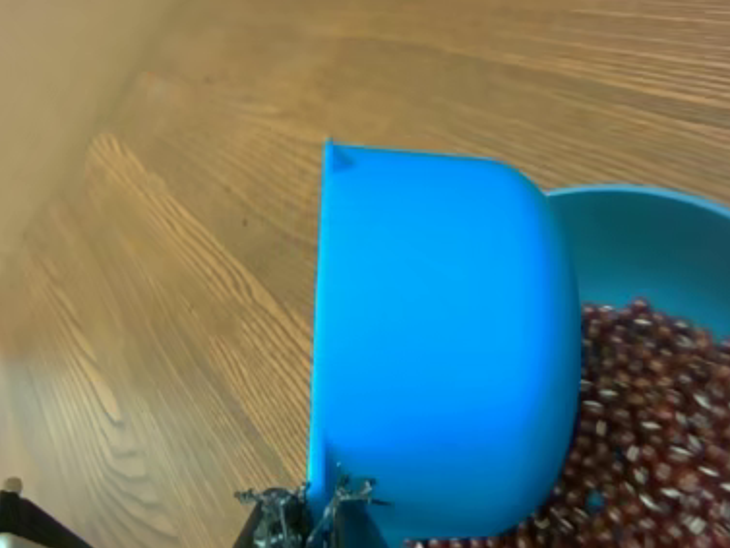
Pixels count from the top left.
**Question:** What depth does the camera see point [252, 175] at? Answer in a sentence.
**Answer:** The estimated depth of point [252, 175] from the camera is 53.6 cm.

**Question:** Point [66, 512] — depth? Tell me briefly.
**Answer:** The picture puts point [66, 512] at a depth of 48.8 cm.

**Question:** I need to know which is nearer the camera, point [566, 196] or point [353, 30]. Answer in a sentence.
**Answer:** Between point [566, 196] and point [353, 30], the one that comes first in depth is point [566, 196].

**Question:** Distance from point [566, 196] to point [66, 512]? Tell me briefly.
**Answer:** From point [66, 512] to point [566, 196] it is 46.9 cm.

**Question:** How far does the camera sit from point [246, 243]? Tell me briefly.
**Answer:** Looking through the camera, point [246, 243] is about 49.8 cm away.

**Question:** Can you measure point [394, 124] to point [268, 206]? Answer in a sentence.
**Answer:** A string stretched from point [394, 124] to point [268, 206] would measure 12.2 cm.

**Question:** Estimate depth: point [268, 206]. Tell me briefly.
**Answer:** From the lens, point [268, 206] is about 50.0 cm away.

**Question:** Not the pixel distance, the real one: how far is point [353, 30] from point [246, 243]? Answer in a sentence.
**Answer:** Measured in 3D, the distance from point [353, 30] to point [246, 243] is 20.5 cm.

